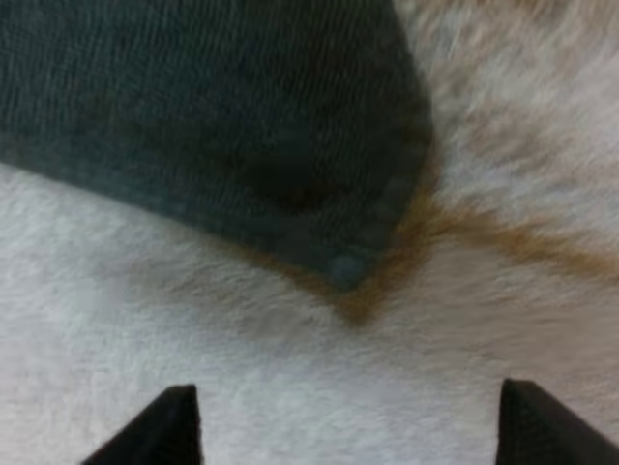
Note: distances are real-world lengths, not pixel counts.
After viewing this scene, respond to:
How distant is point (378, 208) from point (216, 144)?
5.6 centimetres

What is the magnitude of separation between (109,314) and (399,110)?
0.402ft

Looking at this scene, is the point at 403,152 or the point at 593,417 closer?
the point at 403,152

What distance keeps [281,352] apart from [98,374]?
2.68 inches

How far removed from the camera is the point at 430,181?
19.7 centimetres

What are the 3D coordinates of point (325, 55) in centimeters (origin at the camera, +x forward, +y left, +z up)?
(17.4, -0.3, 5.5)

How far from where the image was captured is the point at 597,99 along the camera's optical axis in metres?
0.191

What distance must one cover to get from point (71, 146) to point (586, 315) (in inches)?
7.29

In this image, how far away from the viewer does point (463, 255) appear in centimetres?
20.6

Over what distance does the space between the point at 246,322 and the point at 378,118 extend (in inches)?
3.37

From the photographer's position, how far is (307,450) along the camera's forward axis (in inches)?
9.05

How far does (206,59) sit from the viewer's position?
0.578 ft

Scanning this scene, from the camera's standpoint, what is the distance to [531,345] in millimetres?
217

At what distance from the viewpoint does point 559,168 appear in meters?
0.197

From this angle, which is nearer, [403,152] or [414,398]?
[403,152]

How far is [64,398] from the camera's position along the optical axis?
0.725ft

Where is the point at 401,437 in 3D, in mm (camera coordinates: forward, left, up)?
(228, -33, -75)

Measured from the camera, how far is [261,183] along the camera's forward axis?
0.189 meters

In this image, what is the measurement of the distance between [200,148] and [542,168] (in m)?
0.112

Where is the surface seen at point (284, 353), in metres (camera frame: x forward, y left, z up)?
(0.216, 0.012, -0.041)
